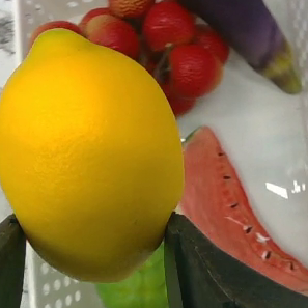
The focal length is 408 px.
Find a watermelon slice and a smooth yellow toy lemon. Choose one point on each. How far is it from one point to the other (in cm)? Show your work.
Watermelon slice: at (229, 219), depth ~ 30.3 cm
Smooth yellow toy lemon: at (89, 148), depth ~ 11.0 cm
Difference across the image ~ 10.0 cm
Depth difference = 30.3 - 11.0 = 19.3 cm
Total distance = sqrt(difference across the image**2 + depth difference**2) = sqrt(10.0**2 + 19.3**2) = 21.7 cm
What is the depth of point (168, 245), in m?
0.126
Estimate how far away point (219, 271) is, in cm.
8.9
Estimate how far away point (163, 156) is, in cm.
12.2
